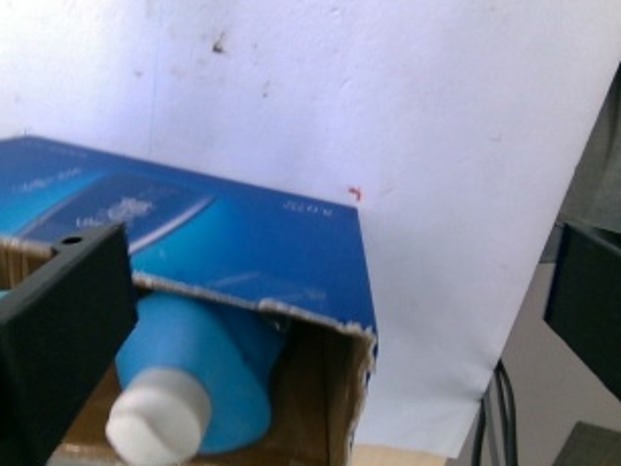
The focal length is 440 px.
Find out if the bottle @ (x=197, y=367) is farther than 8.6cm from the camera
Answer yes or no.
Yes.
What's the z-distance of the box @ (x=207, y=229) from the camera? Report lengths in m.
Approx. 0.22m.
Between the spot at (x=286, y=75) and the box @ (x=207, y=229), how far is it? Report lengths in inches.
Approx. 5in.
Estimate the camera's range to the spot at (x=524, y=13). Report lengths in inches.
Approx. 11in.
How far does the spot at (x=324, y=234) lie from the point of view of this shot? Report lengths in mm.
Approx. 252mm.
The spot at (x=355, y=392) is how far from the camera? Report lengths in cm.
Approx. 19cm.
